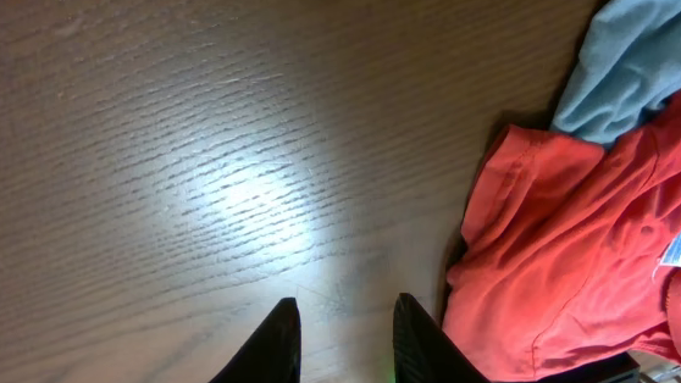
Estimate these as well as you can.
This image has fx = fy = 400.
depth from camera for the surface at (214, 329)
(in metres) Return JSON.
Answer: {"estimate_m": 0.240}
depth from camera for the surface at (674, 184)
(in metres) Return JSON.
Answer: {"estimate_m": 0.231}
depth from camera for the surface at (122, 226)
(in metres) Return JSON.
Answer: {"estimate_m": 0.193}
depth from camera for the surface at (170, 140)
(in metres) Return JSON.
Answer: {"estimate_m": 0.176}
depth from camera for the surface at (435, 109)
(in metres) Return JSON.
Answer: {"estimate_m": 0.195}
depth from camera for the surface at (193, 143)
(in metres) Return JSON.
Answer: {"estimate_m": 0.179}
